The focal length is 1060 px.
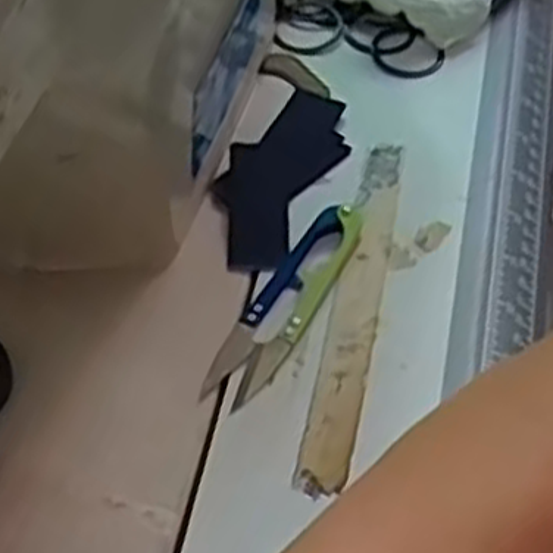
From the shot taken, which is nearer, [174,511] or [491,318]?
[174,511]

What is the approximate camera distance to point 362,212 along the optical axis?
442 millimetres

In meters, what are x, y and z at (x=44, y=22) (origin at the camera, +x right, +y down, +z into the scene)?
(-0.055, -0.060, 0.250)

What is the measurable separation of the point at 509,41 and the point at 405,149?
0.102m

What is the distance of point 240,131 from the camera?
47.0 cm

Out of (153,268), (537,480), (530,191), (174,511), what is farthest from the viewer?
(530,191)

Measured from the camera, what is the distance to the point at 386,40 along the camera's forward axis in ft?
1.697

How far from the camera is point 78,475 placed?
0.364 metres

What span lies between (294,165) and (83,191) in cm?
12.3

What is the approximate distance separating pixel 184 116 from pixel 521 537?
0.645ft

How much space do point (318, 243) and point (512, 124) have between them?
126 mm

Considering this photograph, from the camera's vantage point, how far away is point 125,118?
0.350 metres

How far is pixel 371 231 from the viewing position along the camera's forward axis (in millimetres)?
437

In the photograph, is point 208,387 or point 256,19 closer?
point 208,387

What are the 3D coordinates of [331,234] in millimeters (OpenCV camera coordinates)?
(22, -17, 431)

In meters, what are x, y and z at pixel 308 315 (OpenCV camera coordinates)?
(0.012, 0.015, 0.408)

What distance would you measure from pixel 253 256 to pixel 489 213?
4.05 inches

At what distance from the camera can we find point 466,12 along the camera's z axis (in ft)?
1.680

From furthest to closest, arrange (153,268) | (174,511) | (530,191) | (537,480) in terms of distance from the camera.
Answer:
(530,191), (153,268), (174,511), (537,480)

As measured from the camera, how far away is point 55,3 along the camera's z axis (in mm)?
253

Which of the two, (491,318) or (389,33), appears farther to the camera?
(389,33)

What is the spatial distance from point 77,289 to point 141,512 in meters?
0.099

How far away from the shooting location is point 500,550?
29.1 centimetres
